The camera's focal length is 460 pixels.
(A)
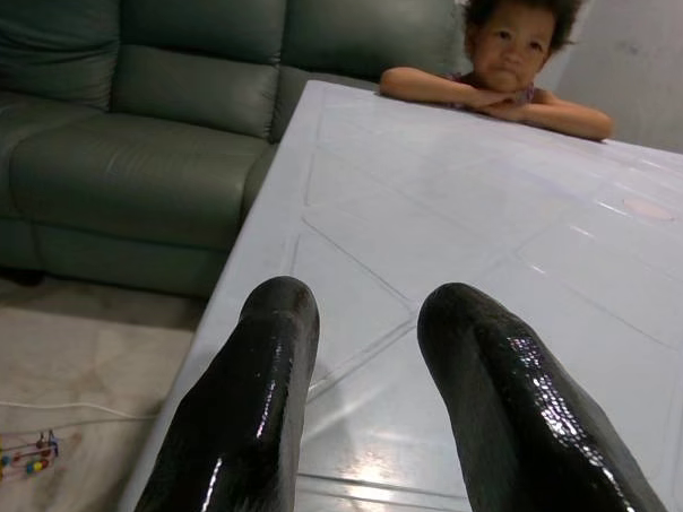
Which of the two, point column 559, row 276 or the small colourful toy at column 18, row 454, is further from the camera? The small colourful toy at column 18, row 454 lies farther out.
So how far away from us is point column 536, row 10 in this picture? It's 0.79 meters away.
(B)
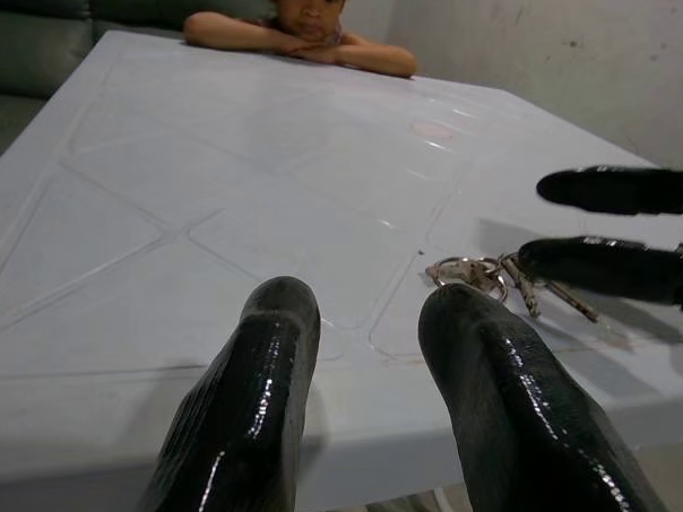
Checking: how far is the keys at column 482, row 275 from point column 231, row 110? Roughly 0.32 meters.
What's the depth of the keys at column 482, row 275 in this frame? Around 0.26 meters.
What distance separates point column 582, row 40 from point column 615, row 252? They're about 1.02 meters apart.
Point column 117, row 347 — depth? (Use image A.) About 1.07 meters.
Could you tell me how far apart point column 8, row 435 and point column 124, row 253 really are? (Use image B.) approx 0.10 meters
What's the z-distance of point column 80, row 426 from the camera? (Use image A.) The camera is 0.89 meters from point column 80, row 426.
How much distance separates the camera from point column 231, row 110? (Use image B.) Its depth is about 0.46 meters.
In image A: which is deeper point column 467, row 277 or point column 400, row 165 The more distant is point column 400, row 165.
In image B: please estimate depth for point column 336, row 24 Approximately 0.87 meters.
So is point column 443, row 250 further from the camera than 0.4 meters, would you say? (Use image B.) No.
